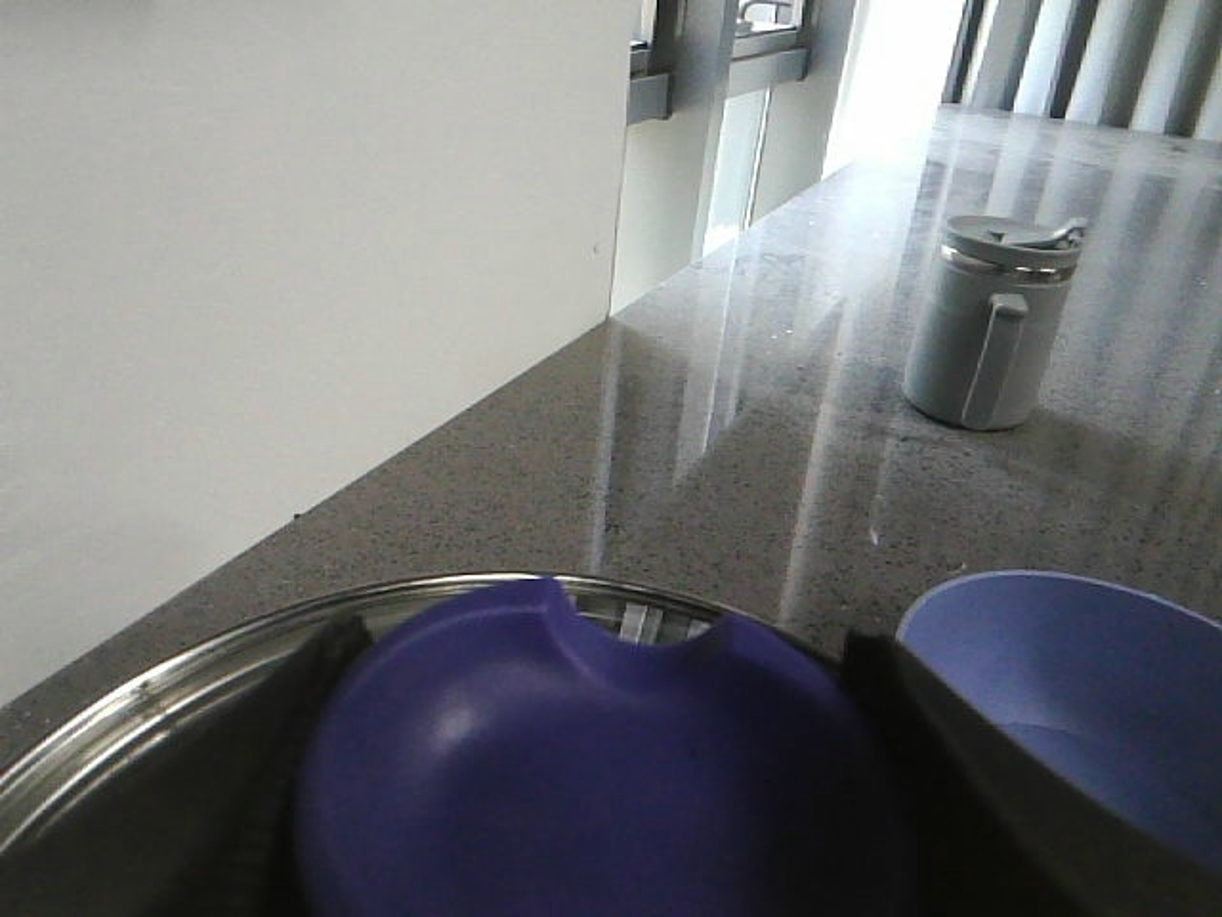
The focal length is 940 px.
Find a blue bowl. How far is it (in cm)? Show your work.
Location: (510, 763)
Edges: (310, 747), (873, 747)
Apparent span = 873 - 310 = 563 px
Real span: about 5.2 cm
Depth = focal length * real span / apparent span = 940 * 5.2 / 563 = 8.7 cm
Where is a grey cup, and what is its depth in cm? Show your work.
Location: (990, 316)
Edges: (960, 424), (1017, 222)
Apparent span = sqrt((1017 - 960)^2 + (424 - 222)^2) = 210 px
Real span: about 13.7 cm
Depth = focal length * real span / apparent span = 940 * 13.7 / 210 = 61.3 cm
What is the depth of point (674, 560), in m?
0.458
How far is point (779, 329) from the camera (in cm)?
74.5
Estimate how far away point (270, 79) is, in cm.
36.4
